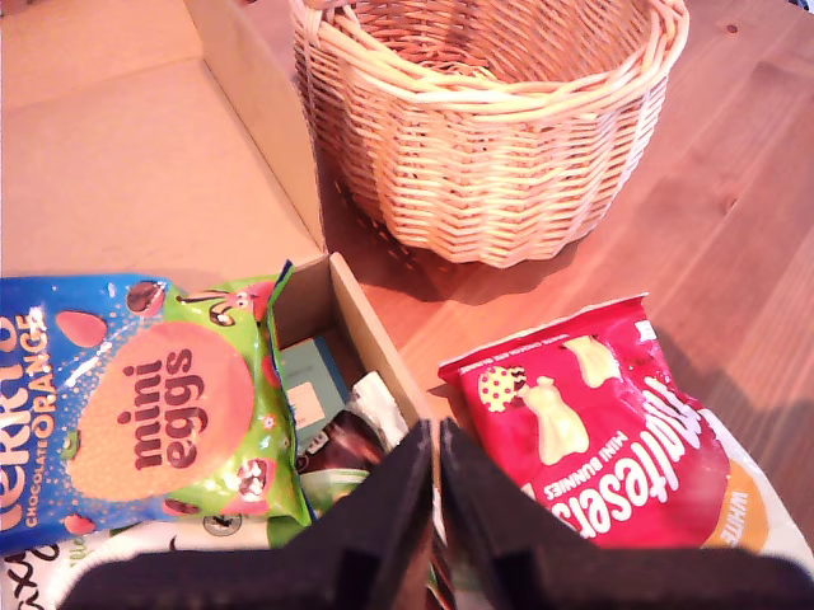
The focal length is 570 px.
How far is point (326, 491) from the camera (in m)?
0.232
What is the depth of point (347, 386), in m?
0.293
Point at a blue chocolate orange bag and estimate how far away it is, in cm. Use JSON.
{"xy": [38, 369], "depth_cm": 20.6}
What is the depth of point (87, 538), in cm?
21.9
